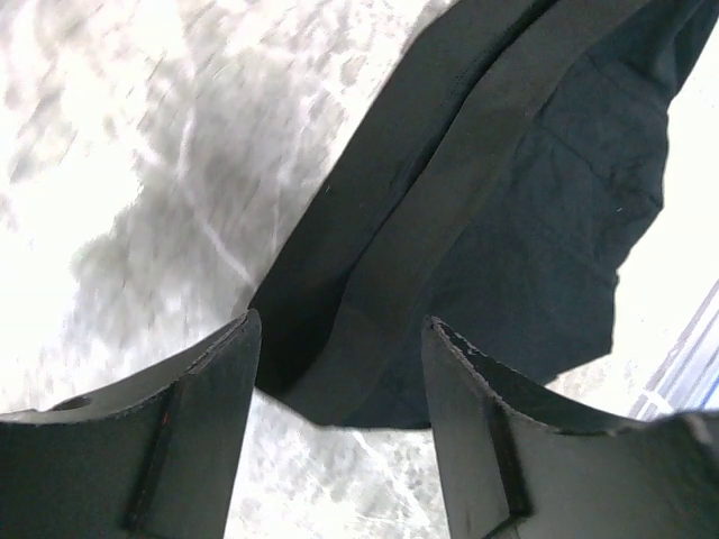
1. Could you estimate how far the waistband seen at [449, 202] is from the camera? Roughly is fine.
22 centimetres
2. distance from point [569, 334] to the waistband seen at [449, 202]? Roughly is fine.
11 centimetres
3. Tell which is farther away: point [604, 421] or point [127, 52].
Point [127, 52]
